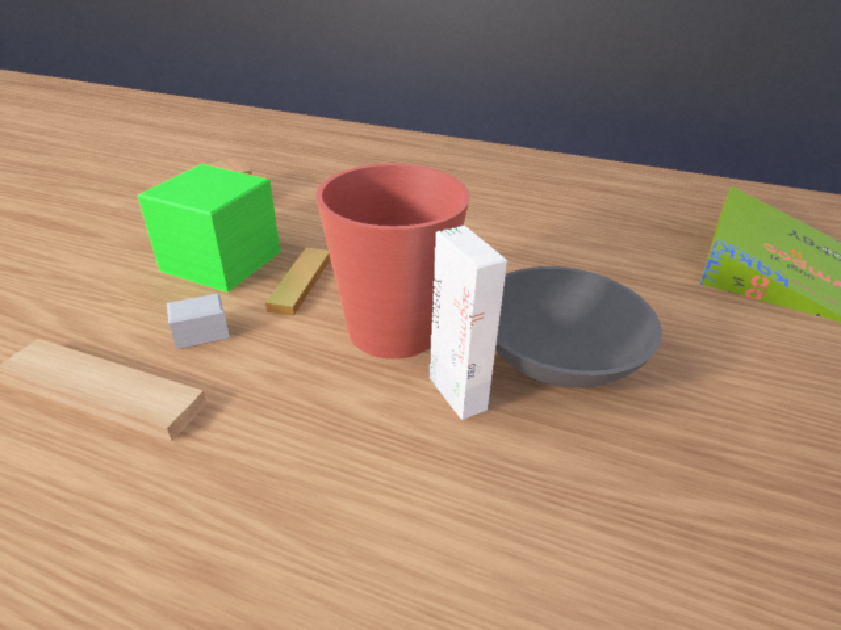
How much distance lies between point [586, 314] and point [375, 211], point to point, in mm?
Roughly 142 millimetres
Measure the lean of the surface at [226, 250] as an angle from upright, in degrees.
Roughly 0°
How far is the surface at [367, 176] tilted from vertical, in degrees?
Roughly 8°
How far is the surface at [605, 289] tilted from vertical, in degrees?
Roughly 22°
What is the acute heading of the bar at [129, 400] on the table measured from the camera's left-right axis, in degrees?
Roughly 20°
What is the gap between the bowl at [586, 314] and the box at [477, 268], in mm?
Roughly 13 millimetres
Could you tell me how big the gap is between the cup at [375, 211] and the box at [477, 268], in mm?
Roughly 10 millimetres
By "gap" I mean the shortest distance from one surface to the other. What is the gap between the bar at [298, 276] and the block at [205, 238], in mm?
Roughly 20 millimetres
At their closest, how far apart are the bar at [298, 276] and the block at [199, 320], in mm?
Roughly 25 millimetres
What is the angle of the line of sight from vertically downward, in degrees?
Roughly 53°
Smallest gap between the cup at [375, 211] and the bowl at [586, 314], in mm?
Roughly 18 millimetres
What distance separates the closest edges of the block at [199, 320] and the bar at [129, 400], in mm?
Roughly 28 millimetres
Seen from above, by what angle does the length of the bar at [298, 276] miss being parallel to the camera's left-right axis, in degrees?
Roughly 78°
